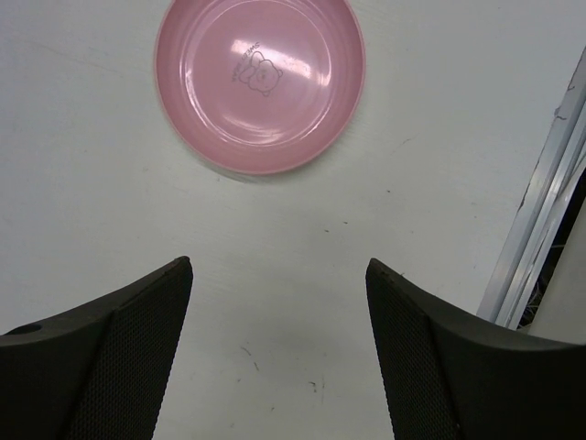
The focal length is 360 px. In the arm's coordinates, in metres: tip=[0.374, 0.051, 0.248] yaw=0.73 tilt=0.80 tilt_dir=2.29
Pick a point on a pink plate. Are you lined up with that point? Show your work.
Pink plate: at (261, 77)
Going straight down, the gripper lands at: (285, 221)
Gap right in the picture: about -0.025 m
Gap up in the picture: about 0.147 m
Picture right, in the arm's axes = (cos(yaw), sin(yaw)) = (cos(0.73), sin(0.73)) = (0.745, 0.667)
Picture up, in the arm's axes = (-sin(yaw), cos(yaw)) = (-0.667, 0.745)
Move = gap right * picture right + gap up * picture up = -0.025 * (0.745, 0.667) + 0.147 * (-0.667, 0.745) = (-0.117, 0.093) m
Target = tip + move = (0.374, 0.051) + (-0.117, 0.093) = (0.257, 0.144) m
Distance to move = sqrt((-0.117)^2 + 0.093^2) = 0.149 m
Lined up (within 0.02 m)? 0.149 >= 0.02, so no
